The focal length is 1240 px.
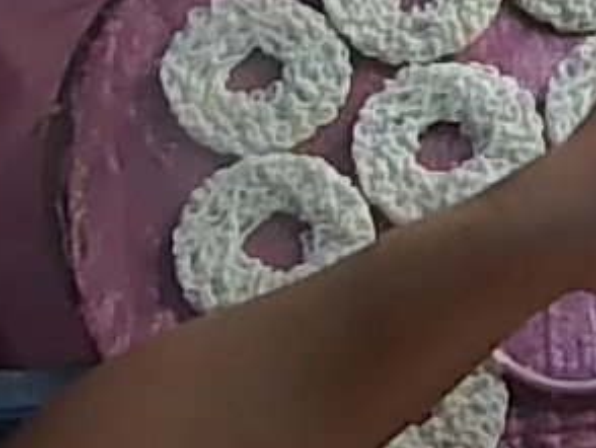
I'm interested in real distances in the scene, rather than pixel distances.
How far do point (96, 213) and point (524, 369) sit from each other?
0.187 meters

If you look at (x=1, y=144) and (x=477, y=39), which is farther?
(x=1, y=144)

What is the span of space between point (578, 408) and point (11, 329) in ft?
0.977

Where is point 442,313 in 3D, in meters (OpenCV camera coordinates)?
(0.041, 0.025, 0.345)

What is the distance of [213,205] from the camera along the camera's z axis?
20.39 inches

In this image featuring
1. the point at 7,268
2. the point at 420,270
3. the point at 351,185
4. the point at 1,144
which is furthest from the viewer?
the point at 1,144

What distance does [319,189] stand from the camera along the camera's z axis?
51.7 cm

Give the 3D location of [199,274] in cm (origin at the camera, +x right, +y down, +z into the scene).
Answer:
(-3.9, 2.0, 50.5)

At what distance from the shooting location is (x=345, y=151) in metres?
0.530

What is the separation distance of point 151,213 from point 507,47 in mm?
174

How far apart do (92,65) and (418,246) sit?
25.2 centimetres

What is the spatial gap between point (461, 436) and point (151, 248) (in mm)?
150

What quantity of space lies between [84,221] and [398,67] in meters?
0.150

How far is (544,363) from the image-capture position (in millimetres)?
488

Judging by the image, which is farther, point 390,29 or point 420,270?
point 390,29

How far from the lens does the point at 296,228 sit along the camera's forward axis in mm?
522

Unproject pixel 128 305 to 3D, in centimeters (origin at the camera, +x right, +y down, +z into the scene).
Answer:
(-6.7, 3.3, 50.6)

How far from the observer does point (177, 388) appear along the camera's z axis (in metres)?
0.341

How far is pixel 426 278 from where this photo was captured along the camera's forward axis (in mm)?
340

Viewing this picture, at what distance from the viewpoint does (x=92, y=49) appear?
55.0 cm

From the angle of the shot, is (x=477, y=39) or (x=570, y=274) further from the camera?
(x=477, y=39)

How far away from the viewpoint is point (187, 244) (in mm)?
511

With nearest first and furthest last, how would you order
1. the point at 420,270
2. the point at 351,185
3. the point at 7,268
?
the point at 420,270
the point at 351,185
the point at 7,268
